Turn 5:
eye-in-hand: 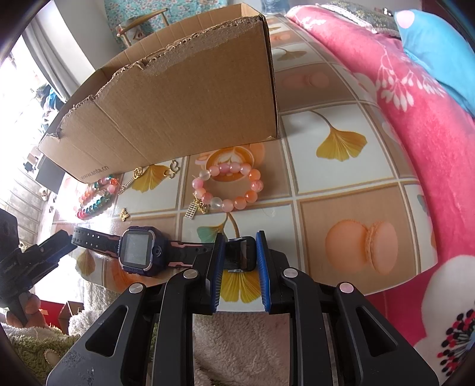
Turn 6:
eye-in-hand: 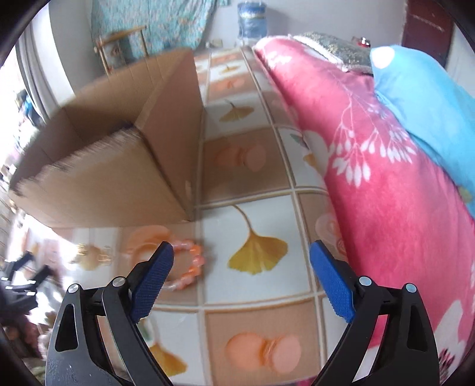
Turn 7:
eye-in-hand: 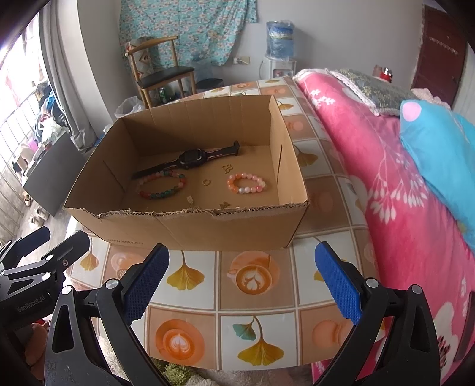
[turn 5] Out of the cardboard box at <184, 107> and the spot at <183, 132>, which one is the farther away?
spot at <183, 132>
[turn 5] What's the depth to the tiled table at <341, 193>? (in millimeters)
126
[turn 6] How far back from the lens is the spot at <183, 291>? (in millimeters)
128
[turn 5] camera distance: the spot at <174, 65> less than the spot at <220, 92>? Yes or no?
yes
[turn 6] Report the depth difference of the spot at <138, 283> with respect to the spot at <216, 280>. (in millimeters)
-66
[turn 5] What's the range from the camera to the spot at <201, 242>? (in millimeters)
136
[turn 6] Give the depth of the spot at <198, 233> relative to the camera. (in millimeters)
153
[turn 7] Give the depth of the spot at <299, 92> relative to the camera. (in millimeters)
478
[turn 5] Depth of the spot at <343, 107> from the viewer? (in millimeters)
156
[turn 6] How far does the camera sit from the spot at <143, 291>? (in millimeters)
67
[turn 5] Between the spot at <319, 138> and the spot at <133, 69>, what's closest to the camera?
spot at <133, 69>
